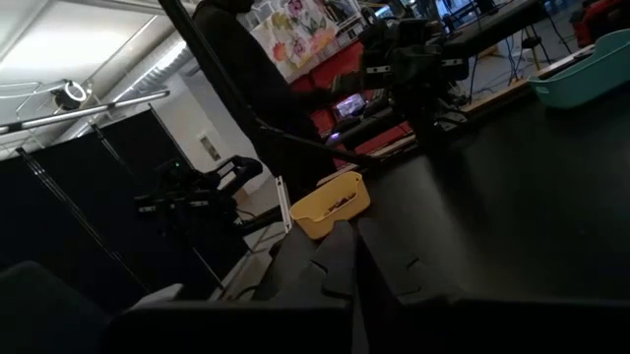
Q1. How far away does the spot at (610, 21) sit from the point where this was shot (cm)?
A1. 299.5 centimetres

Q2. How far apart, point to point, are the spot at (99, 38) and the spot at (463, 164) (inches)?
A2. 170.3 inches

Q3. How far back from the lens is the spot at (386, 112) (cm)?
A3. 105.5 centimetres

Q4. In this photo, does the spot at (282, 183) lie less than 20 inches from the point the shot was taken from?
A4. no

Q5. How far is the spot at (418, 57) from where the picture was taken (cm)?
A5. 48.1 centimetres

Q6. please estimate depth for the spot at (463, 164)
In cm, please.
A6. 55.3 centimetres

